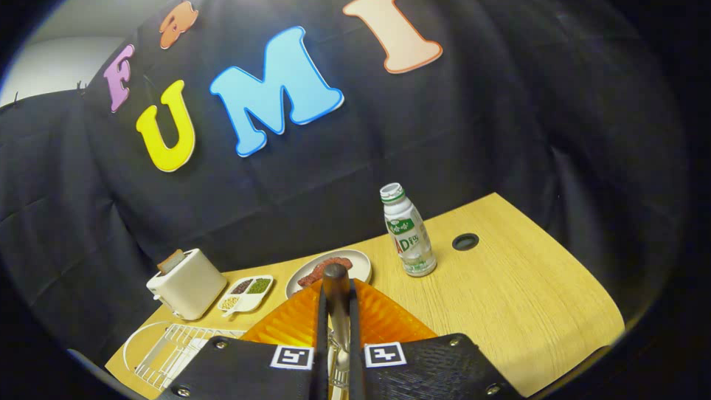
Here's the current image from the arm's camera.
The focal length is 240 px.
* **depth at the surface at (155, 167) (cm):** 66
* **viewer distance to the small divided dish (cm):** 54
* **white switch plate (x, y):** not in this picture
